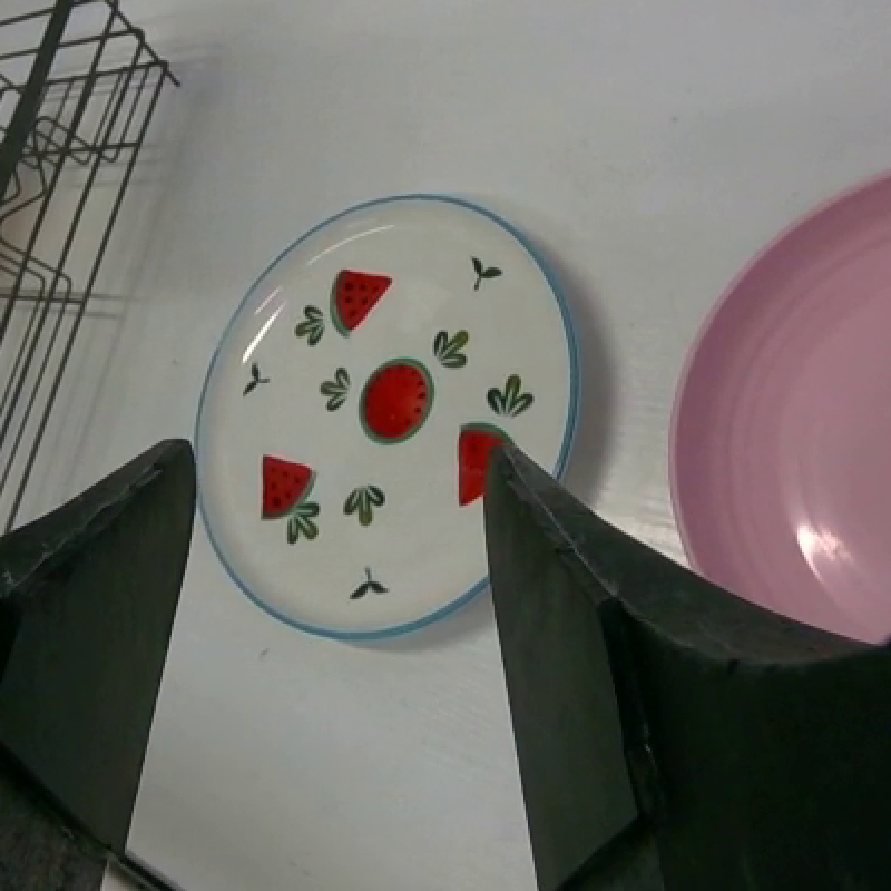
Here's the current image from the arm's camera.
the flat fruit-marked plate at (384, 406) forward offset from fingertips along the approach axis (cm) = 16.0
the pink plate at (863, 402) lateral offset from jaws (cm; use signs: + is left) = -17.4
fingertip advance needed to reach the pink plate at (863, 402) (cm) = 9.8
